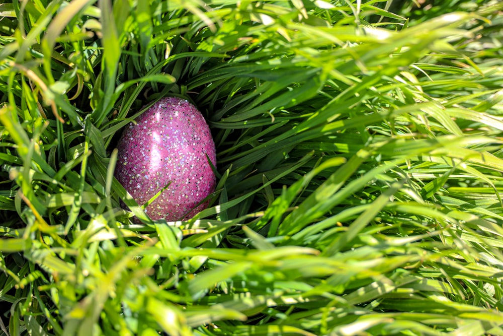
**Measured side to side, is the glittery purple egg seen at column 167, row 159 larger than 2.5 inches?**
no

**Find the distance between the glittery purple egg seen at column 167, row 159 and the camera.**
around 9.7 inches

